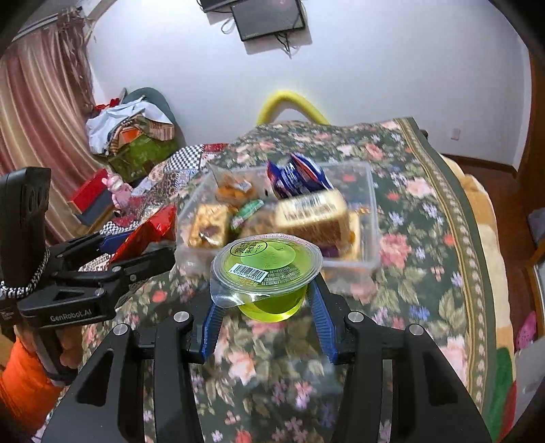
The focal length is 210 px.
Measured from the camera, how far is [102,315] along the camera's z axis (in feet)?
0.31

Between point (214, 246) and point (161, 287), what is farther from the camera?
point (161, 287)

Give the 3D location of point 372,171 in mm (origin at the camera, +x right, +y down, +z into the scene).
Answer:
(201, -103, 356)

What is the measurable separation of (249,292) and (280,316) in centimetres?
3.6

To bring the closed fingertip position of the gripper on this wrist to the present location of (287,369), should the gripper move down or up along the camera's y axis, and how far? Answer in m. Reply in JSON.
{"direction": "down", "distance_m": 0.104}

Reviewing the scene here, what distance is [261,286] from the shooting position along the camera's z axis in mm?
98

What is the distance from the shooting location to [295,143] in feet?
1.73

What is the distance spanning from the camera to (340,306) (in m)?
0.09

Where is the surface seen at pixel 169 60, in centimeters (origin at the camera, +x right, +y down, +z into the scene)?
(-73.4, -124.3, 109.2)

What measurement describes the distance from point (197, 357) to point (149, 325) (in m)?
0.26

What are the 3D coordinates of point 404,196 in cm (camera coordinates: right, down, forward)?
(22.6, -4.9, 29.2)

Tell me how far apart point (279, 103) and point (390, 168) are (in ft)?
3.79

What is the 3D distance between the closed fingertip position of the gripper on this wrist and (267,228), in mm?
133

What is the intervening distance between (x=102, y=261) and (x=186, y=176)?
53.9 centimetres

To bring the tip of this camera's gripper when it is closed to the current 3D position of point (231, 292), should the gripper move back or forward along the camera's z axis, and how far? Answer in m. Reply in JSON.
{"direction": "back", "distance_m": 0.031}

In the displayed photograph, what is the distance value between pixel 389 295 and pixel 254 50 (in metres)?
1.45

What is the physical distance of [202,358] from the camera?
2.50 inches

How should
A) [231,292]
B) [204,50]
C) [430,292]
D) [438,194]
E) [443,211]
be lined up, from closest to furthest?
[231,292], [430,292], [443,211], [438,194], [204,50]

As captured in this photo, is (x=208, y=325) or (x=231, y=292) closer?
(x=208, y=325)

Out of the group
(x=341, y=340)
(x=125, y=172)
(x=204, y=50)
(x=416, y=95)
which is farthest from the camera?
(x=125, y=172)

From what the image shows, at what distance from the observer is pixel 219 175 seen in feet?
0.99

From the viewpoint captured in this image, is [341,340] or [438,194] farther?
[438,194]

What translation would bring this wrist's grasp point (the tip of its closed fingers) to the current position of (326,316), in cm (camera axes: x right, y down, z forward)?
(2.4, 0.1, -4.9)

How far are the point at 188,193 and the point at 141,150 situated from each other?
1240 millimetres

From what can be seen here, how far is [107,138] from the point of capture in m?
1.09

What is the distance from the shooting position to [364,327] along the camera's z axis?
6.8cm

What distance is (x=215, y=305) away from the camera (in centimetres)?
8.8
